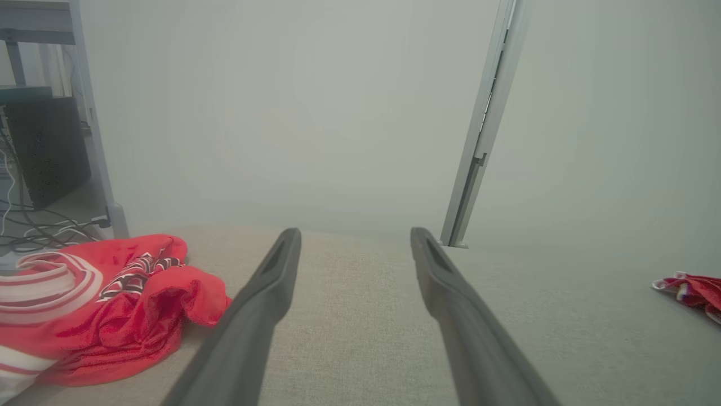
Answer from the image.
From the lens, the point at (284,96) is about 663 mm away.
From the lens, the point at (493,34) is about 603 mm away.
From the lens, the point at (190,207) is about 785 mm away.
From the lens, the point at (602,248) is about 789 mm away.
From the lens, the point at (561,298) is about 371 mm away.
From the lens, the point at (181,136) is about 707 mm away.
